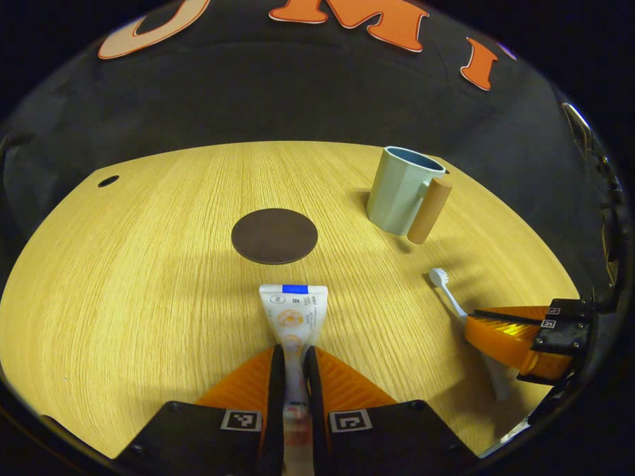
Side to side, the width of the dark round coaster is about 9.5 centimetres.
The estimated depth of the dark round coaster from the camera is 24.4 centimetres.
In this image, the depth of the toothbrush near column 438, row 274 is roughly 19.4 centimetres.
